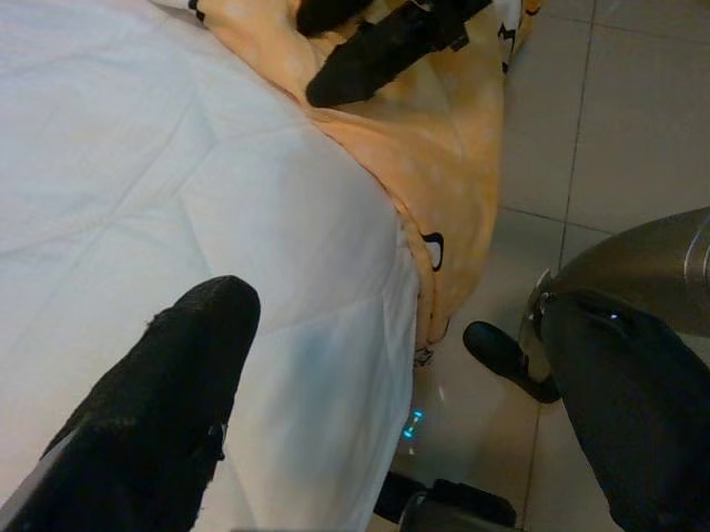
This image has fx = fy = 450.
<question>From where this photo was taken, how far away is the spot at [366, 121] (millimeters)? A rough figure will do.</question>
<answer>254 mm</answer>
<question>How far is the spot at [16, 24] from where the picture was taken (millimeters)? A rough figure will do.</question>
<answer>268 mm</answer>
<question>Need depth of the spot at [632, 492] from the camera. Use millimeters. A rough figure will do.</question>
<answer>68 mm</answer>
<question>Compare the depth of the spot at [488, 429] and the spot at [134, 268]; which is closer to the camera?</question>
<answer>the spot at [134, 268]</answer>
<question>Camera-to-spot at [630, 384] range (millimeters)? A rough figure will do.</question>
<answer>70 mm</answer>
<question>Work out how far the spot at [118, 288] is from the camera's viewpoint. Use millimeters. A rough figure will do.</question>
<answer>216 mm</answer>
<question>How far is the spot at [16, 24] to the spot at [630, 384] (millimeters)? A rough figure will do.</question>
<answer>359 mm</answer>
